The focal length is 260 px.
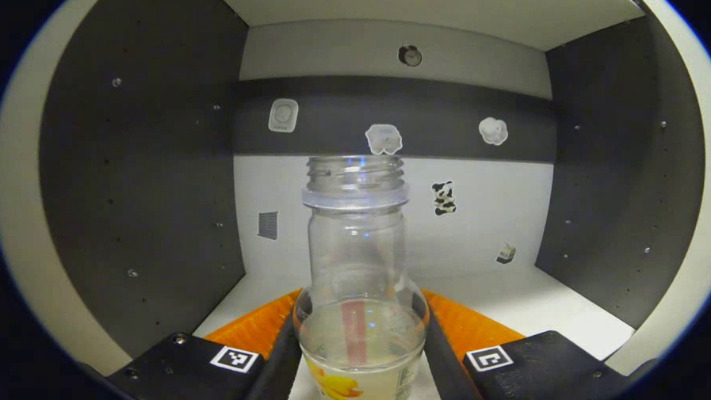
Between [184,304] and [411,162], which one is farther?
[411,162]

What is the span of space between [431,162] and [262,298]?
0.31 metres

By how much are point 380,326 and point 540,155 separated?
14.49 inches

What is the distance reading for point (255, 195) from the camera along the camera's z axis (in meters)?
0.33

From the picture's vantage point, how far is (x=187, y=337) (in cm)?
7.2

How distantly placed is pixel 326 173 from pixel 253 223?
284 millimetres

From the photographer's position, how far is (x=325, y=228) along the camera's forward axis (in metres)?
0.10

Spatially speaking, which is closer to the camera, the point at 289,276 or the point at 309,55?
the point at 309,55

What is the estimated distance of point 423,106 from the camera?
0.981 feet

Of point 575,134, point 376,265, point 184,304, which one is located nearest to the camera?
point 376,265

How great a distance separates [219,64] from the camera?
0.23 meters

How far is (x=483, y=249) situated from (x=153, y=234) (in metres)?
0.41

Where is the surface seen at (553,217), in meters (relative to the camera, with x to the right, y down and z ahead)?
(0.312, 0.039, 0.311)

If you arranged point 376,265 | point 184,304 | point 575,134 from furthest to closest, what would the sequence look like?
point 575,134, point 184,304, point 376,265

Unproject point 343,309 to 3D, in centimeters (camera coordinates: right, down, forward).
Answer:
(-0.5, 5.4, 10.0)

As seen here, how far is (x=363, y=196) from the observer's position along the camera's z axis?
9.0 cm

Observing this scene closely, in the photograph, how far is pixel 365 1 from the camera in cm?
22.9

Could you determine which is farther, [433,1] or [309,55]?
[309,55]

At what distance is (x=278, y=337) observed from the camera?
9.6 cm

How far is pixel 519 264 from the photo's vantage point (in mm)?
350

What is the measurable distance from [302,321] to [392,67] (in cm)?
33.0

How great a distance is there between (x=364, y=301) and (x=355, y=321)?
11mm

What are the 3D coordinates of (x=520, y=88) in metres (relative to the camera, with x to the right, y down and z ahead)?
(0.249, -0.186, 0.287)
